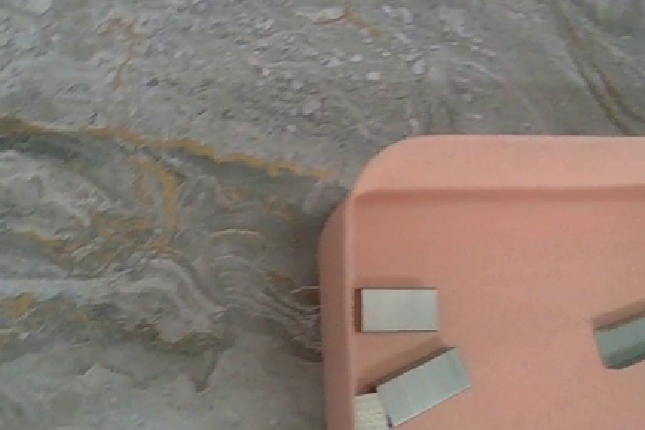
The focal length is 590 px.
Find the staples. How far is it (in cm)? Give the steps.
Location: (422, 386)
Edge pixels: (384, 407), (464, 367)
Apparent size = √((464 - 384)² + (407 - 367)²) = 89 px
Physical size ≈ 2.6 cm
Depth = focal length · physical size / apparent size = 590 · 2.6 / 89 = 17.2 cm
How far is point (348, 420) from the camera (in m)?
0.12
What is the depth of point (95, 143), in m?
0.16
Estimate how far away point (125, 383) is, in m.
0.15
